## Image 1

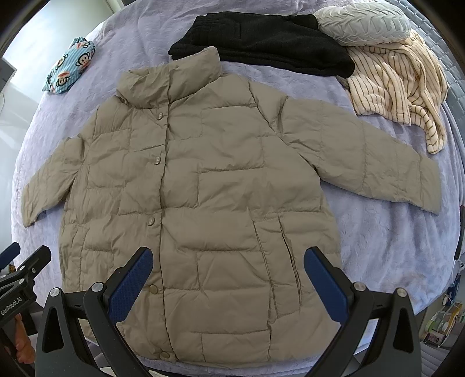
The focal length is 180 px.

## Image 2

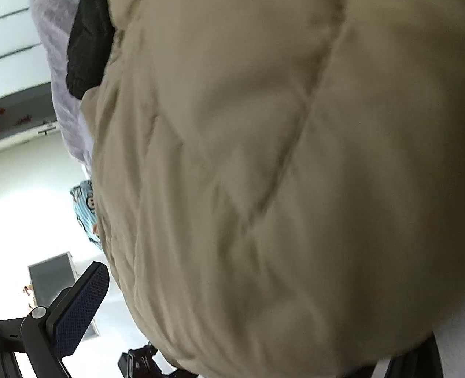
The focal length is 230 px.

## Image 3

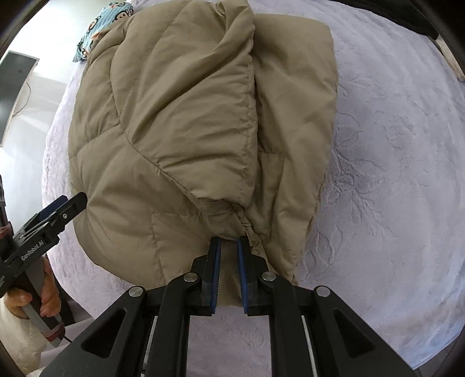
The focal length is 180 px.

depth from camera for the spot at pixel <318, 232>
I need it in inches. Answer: About 5.2 inches
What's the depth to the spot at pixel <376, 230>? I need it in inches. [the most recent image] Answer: About 4.4 inches
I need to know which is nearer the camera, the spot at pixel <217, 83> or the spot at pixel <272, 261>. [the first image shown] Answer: The spot at pixel <272, 261>
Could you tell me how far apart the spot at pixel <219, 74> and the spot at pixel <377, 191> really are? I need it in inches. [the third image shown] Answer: About 6.0 inches
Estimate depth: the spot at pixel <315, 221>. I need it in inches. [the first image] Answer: About 9.5 inches
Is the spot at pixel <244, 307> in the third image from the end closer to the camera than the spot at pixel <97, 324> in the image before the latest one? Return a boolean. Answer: True
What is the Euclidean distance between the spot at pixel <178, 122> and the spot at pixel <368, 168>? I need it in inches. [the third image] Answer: About 6.1 inches
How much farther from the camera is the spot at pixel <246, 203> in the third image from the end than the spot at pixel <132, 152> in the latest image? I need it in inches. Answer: 5.9 inches
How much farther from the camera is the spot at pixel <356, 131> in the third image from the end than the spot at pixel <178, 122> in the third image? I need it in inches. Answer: 7.1 inches
